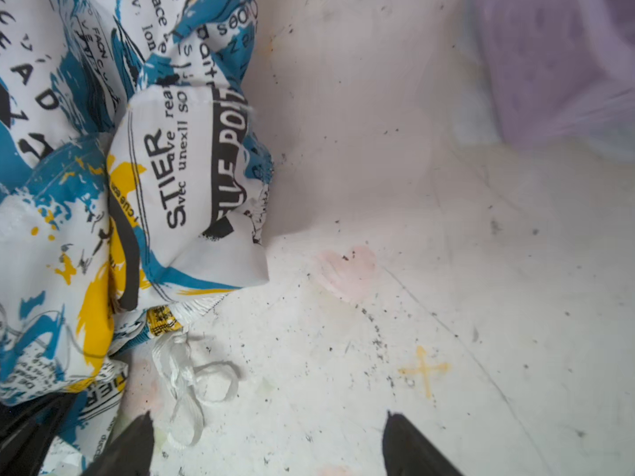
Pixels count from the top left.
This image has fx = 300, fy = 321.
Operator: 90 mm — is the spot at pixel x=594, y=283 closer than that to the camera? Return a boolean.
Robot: False
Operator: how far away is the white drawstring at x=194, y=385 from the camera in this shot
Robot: About 196 mm
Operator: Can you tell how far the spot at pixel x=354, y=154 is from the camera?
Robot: About 190 mm
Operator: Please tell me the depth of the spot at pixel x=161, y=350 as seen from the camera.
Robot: About 201 mm
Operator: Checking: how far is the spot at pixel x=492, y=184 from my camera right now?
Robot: About 177 mm
